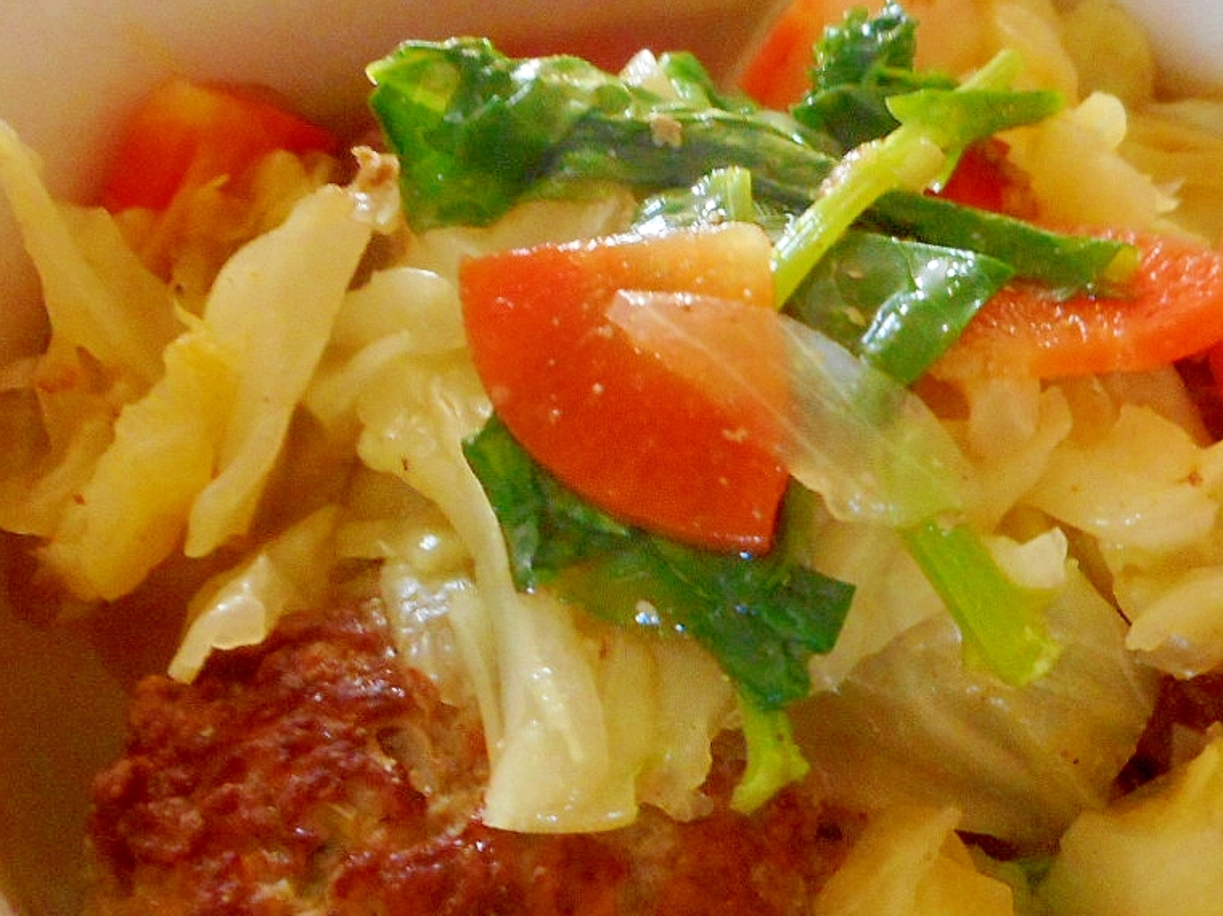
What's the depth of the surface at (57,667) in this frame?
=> Close to 20.7 centimeters.
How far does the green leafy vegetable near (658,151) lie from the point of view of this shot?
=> Roughly 19.3 centimeters from the viewpoint.
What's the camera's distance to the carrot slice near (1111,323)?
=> Maybe 18.7 centimeters.
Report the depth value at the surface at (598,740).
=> I'd estimate 17.2 centimeters.
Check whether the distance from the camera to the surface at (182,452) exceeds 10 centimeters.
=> Yes
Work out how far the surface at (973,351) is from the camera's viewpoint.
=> Estimated at 18.3 centimeters.
